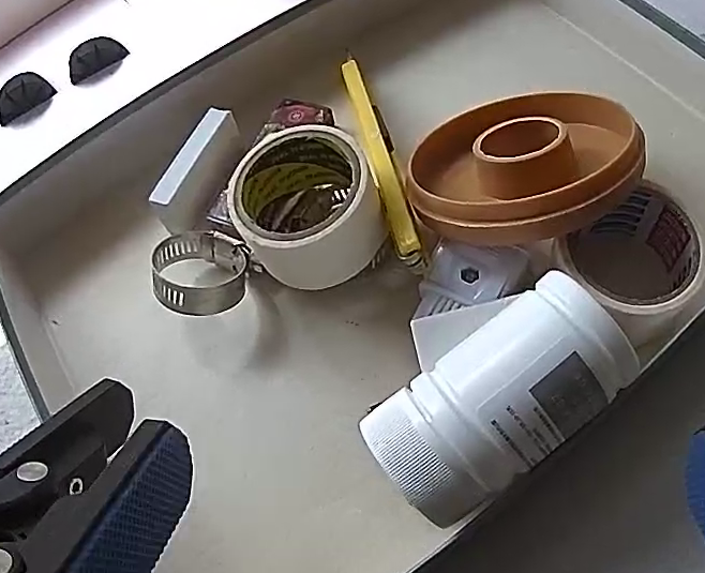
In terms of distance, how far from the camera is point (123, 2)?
48.37 inches

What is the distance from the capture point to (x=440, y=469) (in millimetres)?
157

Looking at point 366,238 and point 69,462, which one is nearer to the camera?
point 69,462

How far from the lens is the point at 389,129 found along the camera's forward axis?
0.877 ft

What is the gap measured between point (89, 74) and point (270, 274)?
29.15 inches

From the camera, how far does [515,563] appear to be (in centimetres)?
18.7

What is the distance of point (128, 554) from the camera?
0.092 m

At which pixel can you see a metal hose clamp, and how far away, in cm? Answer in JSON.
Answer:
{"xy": [199, 272], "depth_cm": 23.6}

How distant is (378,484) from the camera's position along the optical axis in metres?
0.202

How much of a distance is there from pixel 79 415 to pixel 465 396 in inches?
3.65

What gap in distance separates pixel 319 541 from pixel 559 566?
0.244 feet

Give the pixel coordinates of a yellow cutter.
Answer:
(384,162)

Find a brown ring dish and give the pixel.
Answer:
(527, 165)

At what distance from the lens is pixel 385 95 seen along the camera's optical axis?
0.276 meters

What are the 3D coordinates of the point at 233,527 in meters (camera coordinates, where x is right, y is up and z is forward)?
(-0.040, -0.078, 0.202)

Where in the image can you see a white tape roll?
(313, 201)

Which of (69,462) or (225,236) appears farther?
(225,236)

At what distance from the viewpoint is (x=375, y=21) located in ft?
0.967

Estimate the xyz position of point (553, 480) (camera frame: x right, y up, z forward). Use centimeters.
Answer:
(6.2, -6.3, 19.7)

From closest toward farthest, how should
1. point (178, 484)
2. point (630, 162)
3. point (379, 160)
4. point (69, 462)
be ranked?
1. point (178, 484)
2. point (69, 462)
3. point (630, 162)
4. point (379, 160)

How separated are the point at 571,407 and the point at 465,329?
0.046 m
